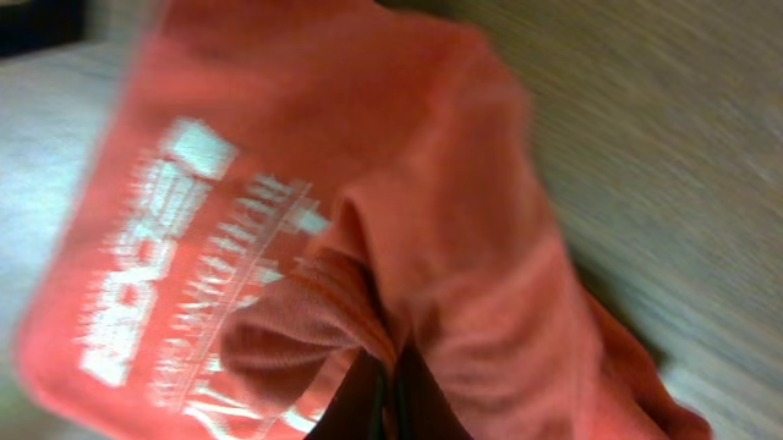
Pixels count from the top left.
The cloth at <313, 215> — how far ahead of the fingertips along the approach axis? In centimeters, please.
2.8
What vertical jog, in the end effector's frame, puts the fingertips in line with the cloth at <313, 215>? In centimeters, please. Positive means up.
2.6
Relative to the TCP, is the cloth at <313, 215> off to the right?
Nope
